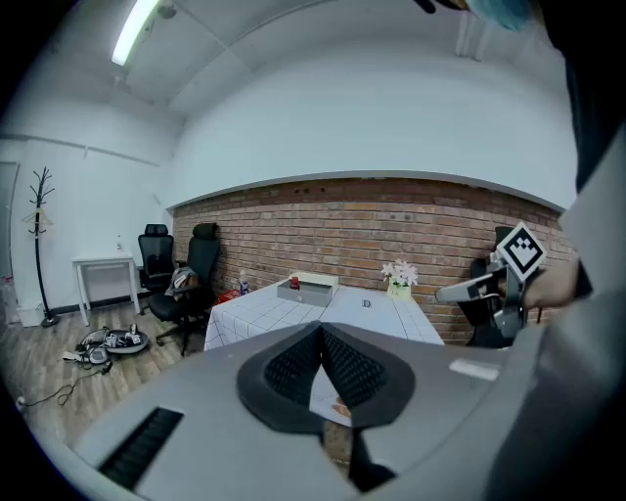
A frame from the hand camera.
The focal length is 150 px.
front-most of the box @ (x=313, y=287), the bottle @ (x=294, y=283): the bottle
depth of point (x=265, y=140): 94.4 cm
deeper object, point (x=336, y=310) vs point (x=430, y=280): point (x=430, y=280)
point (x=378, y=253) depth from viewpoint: 83.9 cm
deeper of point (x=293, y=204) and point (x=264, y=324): point (x=293, y=204)
